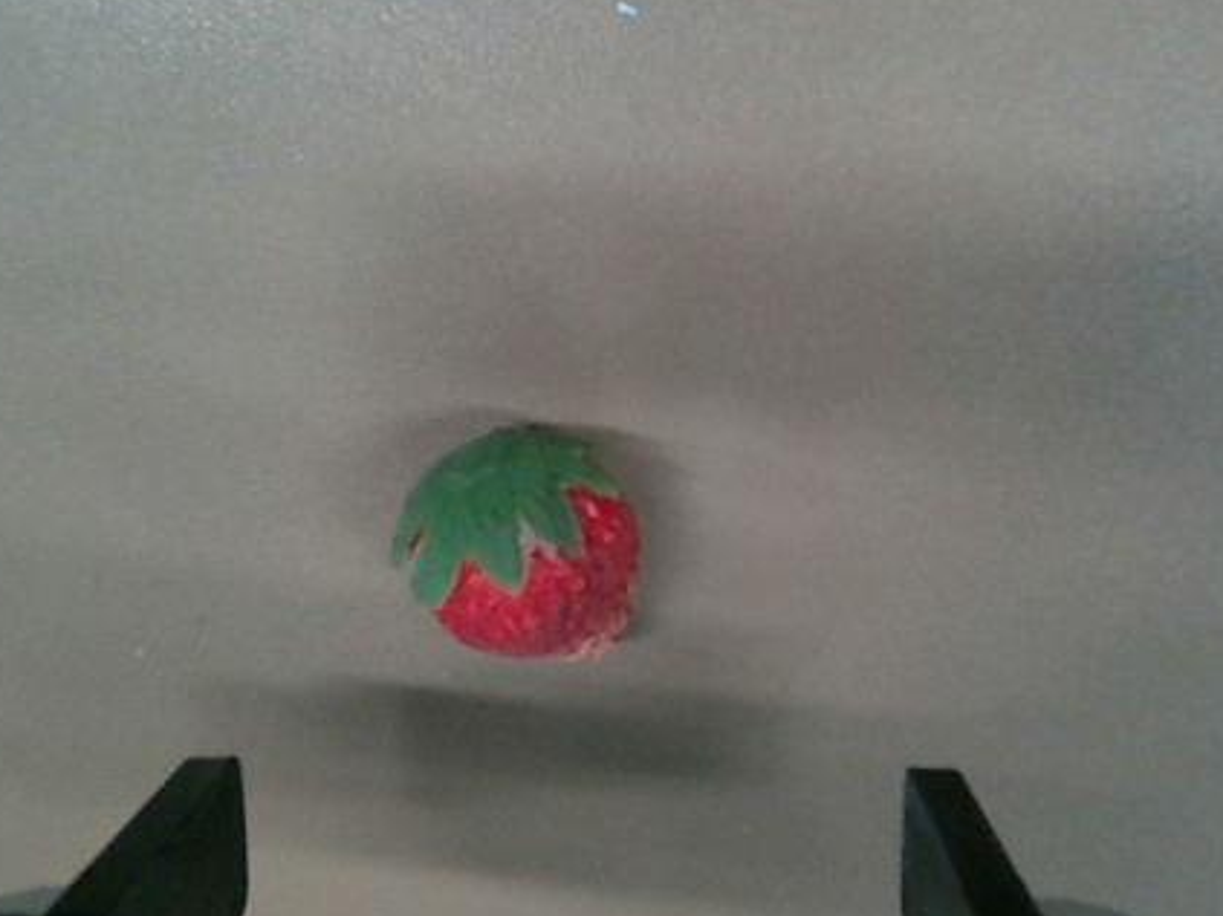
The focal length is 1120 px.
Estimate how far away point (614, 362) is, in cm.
16.2
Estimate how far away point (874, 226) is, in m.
0.16
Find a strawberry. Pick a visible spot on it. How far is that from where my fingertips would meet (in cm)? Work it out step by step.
Where the fingertips would meet: pixel (584, 787), depth ≈ 16.4 cm
Strawberry: pixel (518, 536), depth ≈ 13.9 cm
Forward = object depth − fingertip depth = 13.9 − 16.4 = -2.5 cm
Right of the fingertips ≈ -0.6 cm
Down from the fingertips ≈ -4.0 cm
Straight-line distance = √(forward² + right² + down²) = √((-2.5)² + (-0.6)² + (-4.0)²) = 4.8 cm
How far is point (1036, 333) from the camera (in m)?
0.16
